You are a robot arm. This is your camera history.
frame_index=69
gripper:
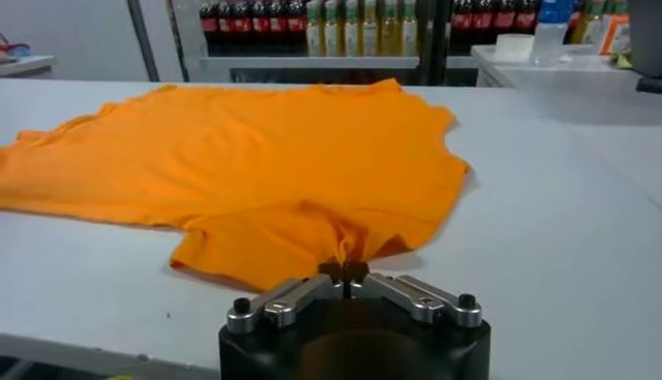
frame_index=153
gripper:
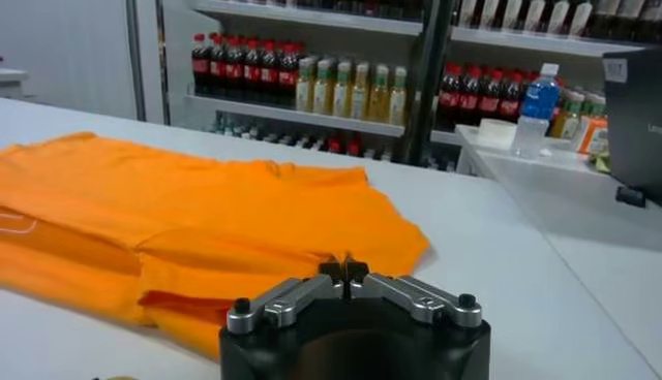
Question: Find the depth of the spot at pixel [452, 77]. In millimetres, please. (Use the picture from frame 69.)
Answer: about 1425 mm

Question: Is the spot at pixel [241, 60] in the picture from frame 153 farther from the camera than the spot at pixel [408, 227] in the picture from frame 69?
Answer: yes

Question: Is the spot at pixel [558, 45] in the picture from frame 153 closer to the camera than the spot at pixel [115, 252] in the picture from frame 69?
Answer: no

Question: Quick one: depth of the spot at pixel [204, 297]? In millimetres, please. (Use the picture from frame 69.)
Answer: about 219 mm

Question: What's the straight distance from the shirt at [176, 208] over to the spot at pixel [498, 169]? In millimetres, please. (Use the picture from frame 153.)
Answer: about 588 mm

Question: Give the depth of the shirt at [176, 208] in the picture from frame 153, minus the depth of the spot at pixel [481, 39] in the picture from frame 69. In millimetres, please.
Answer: -866 mm

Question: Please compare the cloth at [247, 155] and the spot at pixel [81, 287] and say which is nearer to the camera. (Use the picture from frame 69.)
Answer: the spot at pixel [81, 287]

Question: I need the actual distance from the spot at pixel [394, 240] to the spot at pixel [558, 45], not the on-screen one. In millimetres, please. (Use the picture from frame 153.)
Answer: about 1137 mm

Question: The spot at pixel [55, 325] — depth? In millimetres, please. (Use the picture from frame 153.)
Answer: about 218 mm

